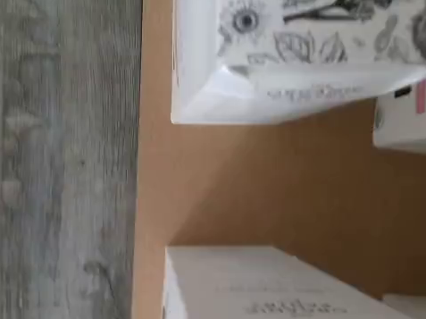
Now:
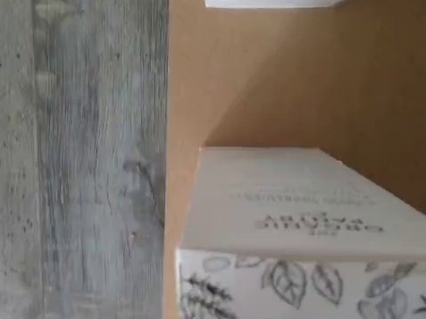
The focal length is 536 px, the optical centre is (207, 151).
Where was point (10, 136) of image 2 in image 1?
out of view
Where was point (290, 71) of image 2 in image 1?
[244, 178]
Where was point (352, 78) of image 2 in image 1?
[296, 183]
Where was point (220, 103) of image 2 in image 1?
[183, 206]
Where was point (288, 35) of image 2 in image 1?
[241, 147]
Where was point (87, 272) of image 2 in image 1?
out of view
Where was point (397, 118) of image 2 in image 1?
[335, 217]
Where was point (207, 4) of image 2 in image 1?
[173, 121]
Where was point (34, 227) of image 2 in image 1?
out of view
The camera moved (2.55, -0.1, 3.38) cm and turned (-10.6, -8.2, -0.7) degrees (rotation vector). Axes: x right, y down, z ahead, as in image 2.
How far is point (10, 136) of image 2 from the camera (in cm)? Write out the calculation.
Same point in image 1: out of view, so can't triangulate
Depth ≈ 36.0 cm
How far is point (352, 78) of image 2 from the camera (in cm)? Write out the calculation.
Same point in image 1: (296, 183)
Lens distortion: small
With the camera's turn undone = (296, 183) rotated by (10.6, 8.2, 0.7) degrees = (379, 84)
Disparity in x = 379 − 352 = 27 px
Pixels from centre = 379 − 207 = 172 px
Depth = (focal length × move right − pixels from centre × move ahead) ÷ disparity = (536 × 2.55 − 172 × 3.38) ÷ 27 = (1366.8 − 581.36) ÷ 27 = 785.44 ÷ 27 = 29.1 cm
